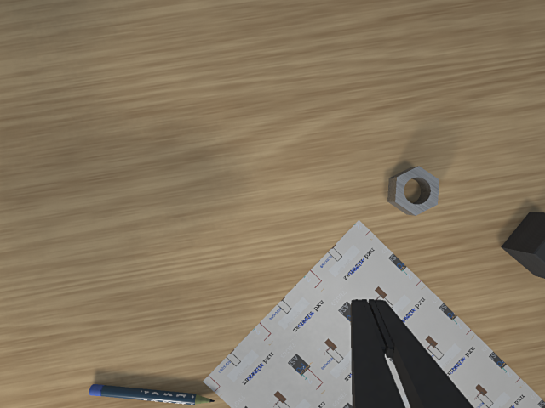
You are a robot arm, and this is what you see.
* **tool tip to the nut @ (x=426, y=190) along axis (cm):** 19.2
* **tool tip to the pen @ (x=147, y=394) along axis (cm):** 12.4
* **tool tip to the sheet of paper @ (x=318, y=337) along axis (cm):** 15.3
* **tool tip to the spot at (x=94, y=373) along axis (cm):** 13.6
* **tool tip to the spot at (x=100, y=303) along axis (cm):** 15.8
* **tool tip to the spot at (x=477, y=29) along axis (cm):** 25.6
